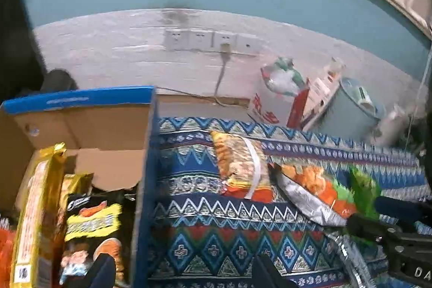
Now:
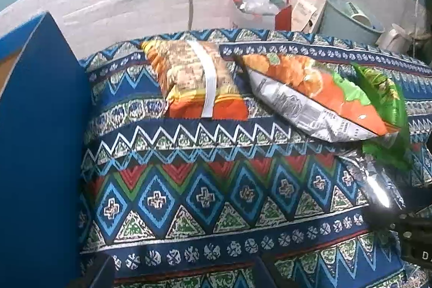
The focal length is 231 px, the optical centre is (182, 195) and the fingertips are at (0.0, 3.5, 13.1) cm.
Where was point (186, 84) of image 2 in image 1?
[242, 177]
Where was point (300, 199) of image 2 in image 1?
[297, 260]
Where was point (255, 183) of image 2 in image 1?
[271, 247]
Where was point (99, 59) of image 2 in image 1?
[168, 127]
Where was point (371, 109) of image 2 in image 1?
[353, 206]
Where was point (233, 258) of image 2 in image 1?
out of view
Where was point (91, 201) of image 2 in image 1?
[163, 243]
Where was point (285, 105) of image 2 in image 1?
[298, 199]
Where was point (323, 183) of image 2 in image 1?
[312, 251]
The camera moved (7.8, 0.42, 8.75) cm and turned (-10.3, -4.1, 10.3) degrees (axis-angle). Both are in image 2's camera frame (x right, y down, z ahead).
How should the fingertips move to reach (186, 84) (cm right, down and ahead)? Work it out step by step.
In image 1: (242, 177)
Lens distortion: large, but it mostly cancels out here
Corrected for the turn = (242, 177) rotated by (10.3, 4.1, -10.3) degrees = (254, 121)
Shift in x = 254 − 186 = 68 px
Pixels from centre = 254 − 182 = 72 px
Depth = (focal length × move right − pixels from centre × move ahead) ÷ shift = (231 × 7.8 − 72 × 8.75) ÷ 68 = (1801.8 − 630) ÷ 68 = 1171.8 ÷ 68 = 17.2 cm
Right of the camera ≈ 0.4 cm
Down from the camera ≈ -9.0 cm
Offset = (right, down, depth) − fingertips = (0.4, -9.0, 17.2) − (0.0, 3.5, 13.1) = (0.4, -12.5, 4.1) cm
Would the fingertips close on that exact spot? no
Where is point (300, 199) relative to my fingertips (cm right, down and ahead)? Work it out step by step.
In image 1: (297, 260)
Lens distortion: too large to triangulate
Estimated depth ≈ 17.9 cm
Right of the camera ≈ 10.1 cm
Down from the camera ≈ 0.3 cm
Offset = (right, down, depth) − fingertips = (10.1, 0.3, 17.9) − (0.0, 3.5, 13.1) = (10.1, -3.2, 4.8) cm
Would the fingertips close on that exact spot? no
